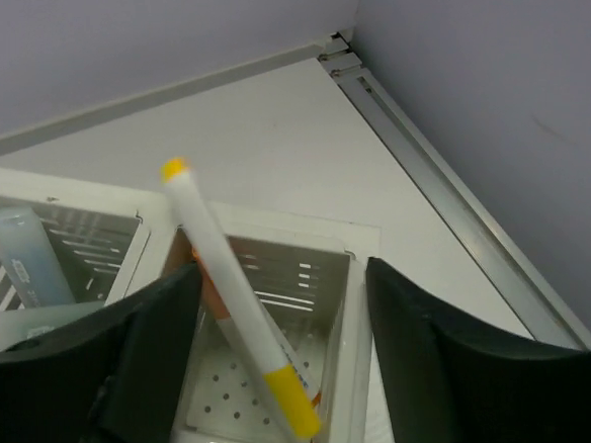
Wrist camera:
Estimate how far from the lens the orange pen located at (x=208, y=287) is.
156 mm.
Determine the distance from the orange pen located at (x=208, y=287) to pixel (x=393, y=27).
355 mm.
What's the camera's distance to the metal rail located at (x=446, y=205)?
339 mm.
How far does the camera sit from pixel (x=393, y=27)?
399 mm.
